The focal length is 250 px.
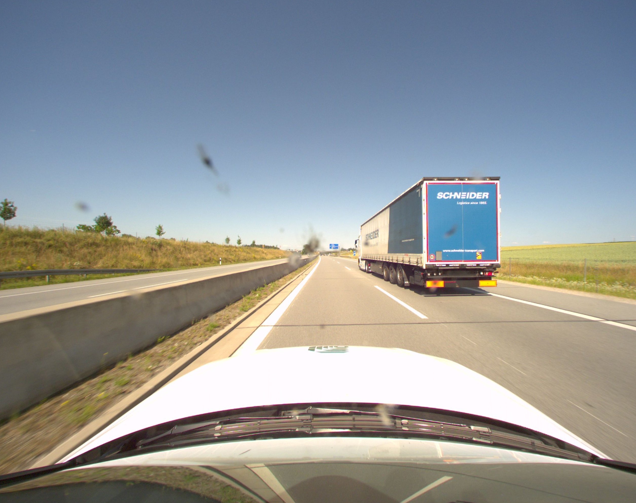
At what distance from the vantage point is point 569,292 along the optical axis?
859 cm

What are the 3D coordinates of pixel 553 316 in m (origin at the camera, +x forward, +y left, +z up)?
(5.47, -5.40, -1.47)

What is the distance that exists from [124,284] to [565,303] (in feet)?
58.7

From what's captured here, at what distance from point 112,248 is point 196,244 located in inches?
760

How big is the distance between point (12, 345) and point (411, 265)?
31.7 feet

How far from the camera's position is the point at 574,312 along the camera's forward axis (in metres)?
5.79

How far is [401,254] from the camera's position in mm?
10384

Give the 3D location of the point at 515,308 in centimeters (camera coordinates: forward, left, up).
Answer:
(637, -525, -149)

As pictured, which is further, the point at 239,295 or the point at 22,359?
the point at 239,295

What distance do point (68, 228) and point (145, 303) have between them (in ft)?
92.1

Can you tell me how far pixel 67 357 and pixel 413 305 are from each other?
699 cm

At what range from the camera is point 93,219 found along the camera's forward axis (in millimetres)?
31762

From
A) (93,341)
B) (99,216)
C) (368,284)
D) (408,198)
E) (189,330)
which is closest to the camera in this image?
(93,341)

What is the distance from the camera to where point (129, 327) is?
153 inches

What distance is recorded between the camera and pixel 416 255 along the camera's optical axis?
865 cm

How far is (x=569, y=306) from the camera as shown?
6.43 meters

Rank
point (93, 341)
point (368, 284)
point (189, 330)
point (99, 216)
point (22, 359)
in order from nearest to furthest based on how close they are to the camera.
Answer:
point (22, 359) < point (93, 341) < point (189, 330) < point (368, 284) < point (99, 216)

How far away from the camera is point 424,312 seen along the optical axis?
6.15 metres

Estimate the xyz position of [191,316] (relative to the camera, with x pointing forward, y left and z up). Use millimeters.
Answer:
(5359, 2691, -1380)

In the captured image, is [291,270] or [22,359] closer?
[22,359]

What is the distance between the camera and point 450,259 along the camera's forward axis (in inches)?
272

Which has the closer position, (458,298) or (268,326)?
(268,326)

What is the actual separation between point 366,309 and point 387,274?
22.4ft
